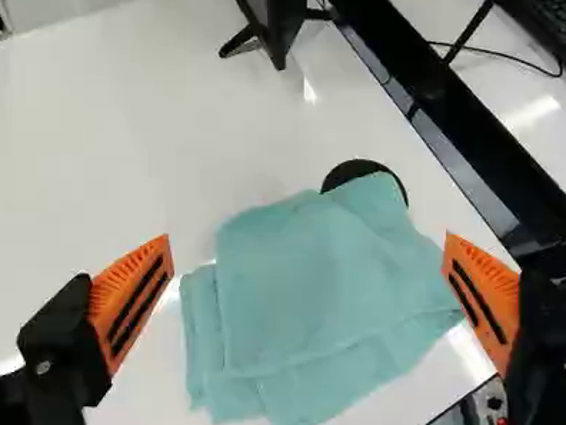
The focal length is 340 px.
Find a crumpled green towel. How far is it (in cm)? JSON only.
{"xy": [316, 298], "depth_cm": 27.9}
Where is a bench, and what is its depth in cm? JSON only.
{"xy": [46, 169], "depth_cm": 35.5}
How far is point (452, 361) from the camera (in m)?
0.292
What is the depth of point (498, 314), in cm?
12.7
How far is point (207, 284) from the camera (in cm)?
30.0
